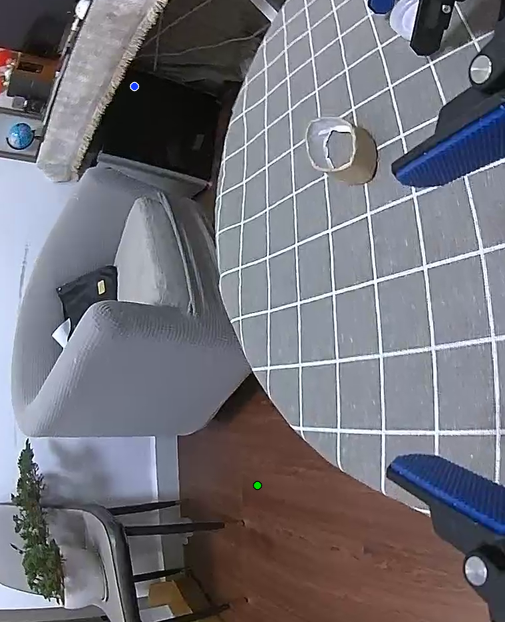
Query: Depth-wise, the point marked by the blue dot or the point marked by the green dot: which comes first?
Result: the point marked by the green dot
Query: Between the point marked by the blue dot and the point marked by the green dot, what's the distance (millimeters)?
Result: 1558mm
